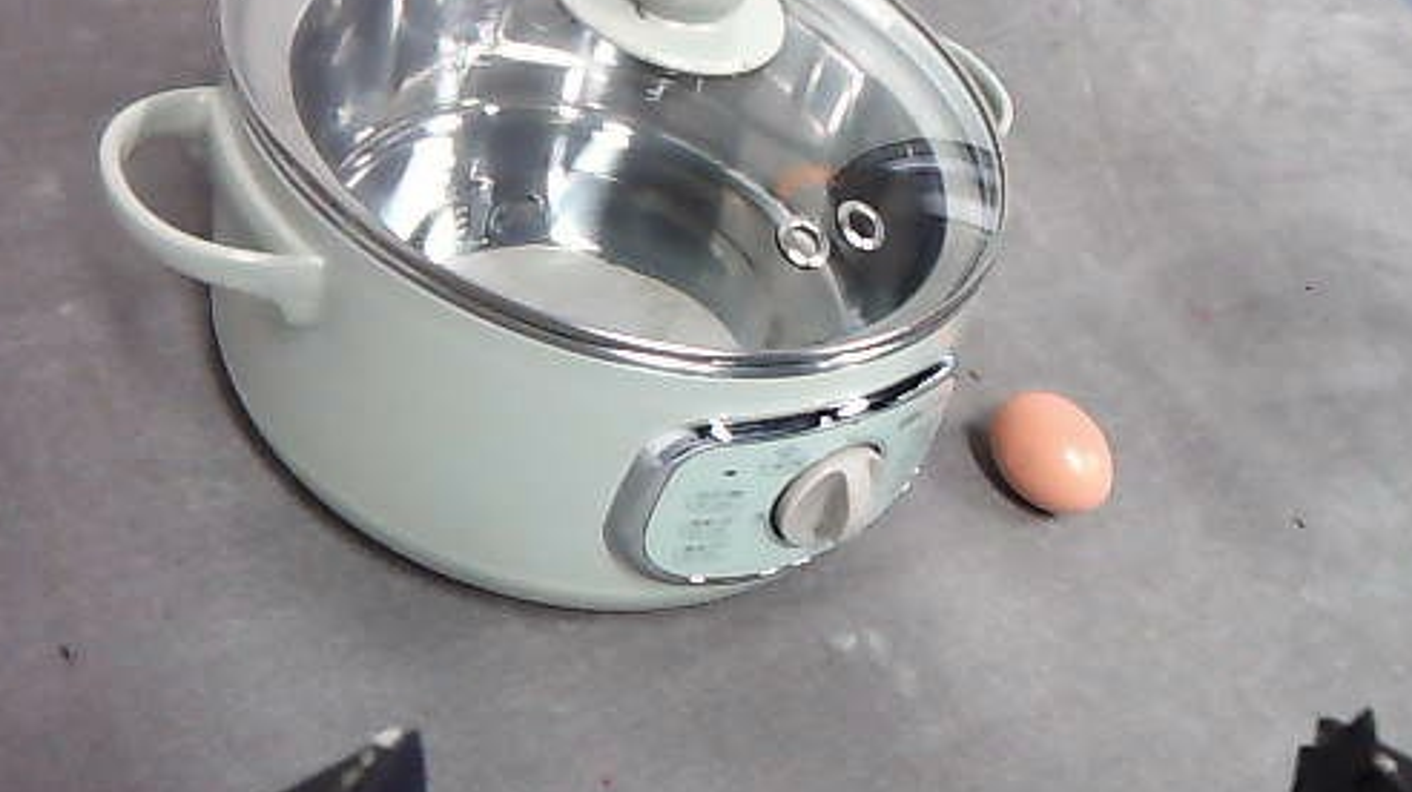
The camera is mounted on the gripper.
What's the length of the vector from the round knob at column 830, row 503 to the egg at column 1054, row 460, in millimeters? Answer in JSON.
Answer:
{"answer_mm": 166}
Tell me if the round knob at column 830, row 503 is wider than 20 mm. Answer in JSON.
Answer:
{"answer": true}
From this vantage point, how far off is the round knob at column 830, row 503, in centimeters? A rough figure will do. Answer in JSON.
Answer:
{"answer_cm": 39}
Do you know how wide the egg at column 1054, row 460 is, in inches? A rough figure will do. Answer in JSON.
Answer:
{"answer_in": 2}
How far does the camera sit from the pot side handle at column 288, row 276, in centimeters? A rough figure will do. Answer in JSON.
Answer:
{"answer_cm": 34}
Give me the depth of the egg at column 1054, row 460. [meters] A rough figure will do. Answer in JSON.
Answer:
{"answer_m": 0.53}
